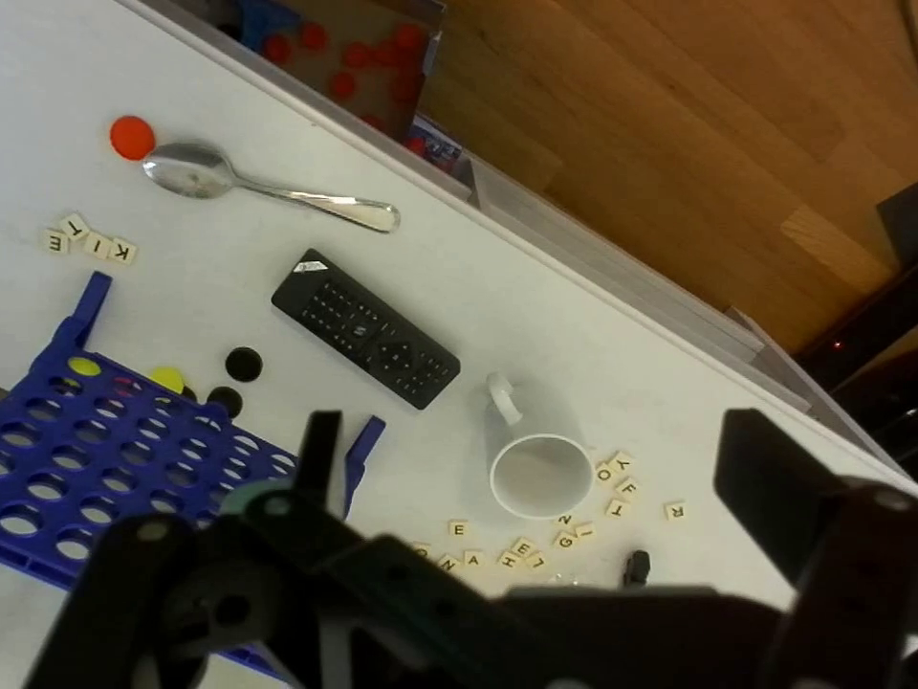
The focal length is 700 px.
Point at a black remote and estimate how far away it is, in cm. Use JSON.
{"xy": [367, 328], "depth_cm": 57.4}
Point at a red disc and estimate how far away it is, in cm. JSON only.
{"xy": [130, 138], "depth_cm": 53.4}
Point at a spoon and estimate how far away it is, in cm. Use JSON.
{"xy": [212, 173], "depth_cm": 52.5}
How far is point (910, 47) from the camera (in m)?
1.062
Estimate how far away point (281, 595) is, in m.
0.114
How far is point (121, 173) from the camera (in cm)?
54.7
